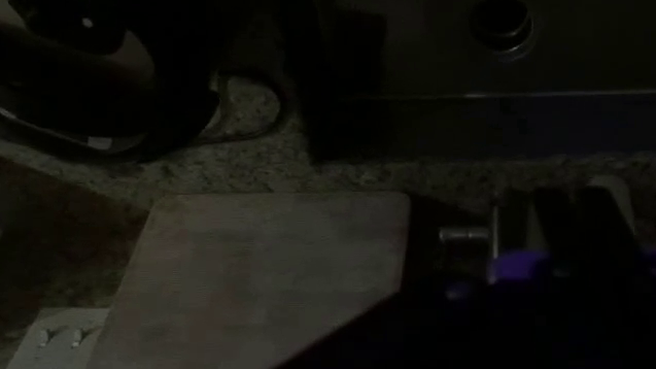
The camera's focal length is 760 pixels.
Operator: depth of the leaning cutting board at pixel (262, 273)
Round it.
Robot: The z-distance from the camera to the leaning cutting board at pixel (262, 273) is 41 inches.
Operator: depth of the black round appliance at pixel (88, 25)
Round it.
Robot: The z-distance from the camera to the black round appliance at pixel (88, 25) is 26 inches.
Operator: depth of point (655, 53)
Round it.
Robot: The z-distance from the camera to point (655, 53) is 39 inches.
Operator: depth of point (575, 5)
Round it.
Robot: The z-distance from the camera to point (575, 5) is 39 inches.
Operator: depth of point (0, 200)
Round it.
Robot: The z-distance from the camera to point (0, 200) is 49 inches.
